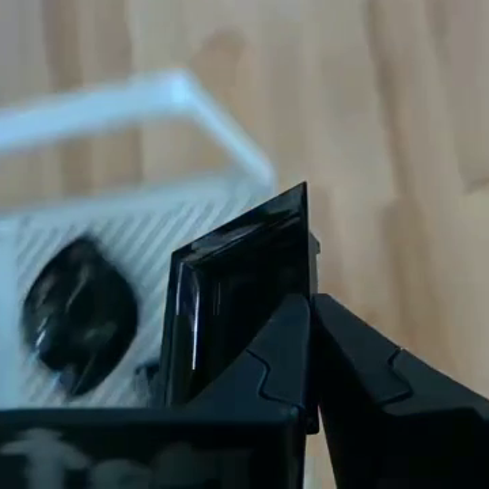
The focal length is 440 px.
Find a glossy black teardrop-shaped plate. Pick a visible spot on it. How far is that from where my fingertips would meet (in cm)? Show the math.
Where the fingertips would meet: at (319, 316), depth ≈ 10.9 cm
Glossy black teardrop-shaped plate: at (80, 311), depth ≈ 29.7 cm
Forward = object depth - fingertip depth = 29.7 - 10.9 = 18.8 cm
Right of the fingertips ≈ -14.3 cm
Down from the fingertips ≈ 2.9 cm
Total distance = sqrt(forward^2 + right^2 + down^2) = sqrt(18.8^2 + (-14.3)^2 + 2.9^2) = 23.8 cm
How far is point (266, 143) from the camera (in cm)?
31.6
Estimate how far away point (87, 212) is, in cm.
33.7
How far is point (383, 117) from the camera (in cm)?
30.1
